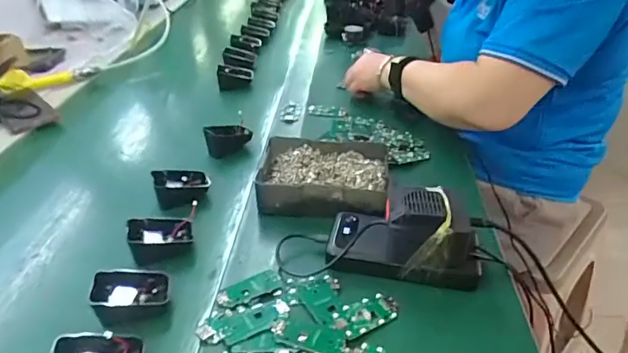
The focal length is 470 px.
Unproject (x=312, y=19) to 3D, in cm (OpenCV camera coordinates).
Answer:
(-0.4, -39.8, 119.8)

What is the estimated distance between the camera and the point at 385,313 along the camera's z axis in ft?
1.44

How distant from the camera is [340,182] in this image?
58.7 cm

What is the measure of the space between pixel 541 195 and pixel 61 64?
1092mm

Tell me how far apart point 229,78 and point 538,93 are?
0.55m

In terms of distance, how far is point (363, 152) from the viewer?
2.062 feet

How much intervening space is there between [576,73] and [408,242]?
0.36 metres

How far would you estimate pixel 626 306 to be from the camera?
4.271 ft

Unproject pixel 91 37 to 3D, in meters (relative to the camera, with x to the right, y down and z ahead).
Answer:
(-0.586, -0.367, 1.254)

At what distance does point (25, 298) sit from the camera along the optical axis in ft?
1.67

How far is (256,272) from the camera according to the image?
499mm

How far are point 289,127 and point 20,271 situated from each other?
1.366ft

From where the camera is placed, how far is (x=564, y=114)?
0.68 metres

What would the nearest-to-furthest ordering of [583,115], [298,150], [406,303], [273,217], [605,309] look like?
1. [406,303]
2. [273,217]
3. [298,150]
4. [583,115]
5. [605,309]

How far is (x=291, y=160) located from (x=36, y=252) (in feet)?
1.03

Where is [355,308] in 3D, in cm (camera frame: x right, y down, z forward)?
(3.9, 12.4, 44.0)

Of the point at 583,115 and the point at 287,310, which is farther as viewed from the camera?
the point at 583,115

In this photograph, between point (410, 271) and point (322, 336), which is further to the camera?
point (410, 271)

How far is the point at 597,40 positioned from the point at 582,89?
8.0 cm

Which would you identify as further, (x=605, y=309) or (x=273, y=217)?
(x=605, y=309)

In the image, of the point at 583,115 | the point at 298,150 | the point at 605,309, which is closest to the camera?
the point at 298,150

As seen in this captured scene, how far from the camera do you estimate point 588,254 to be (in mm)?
904

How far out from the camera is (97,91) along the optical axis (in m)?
1.04
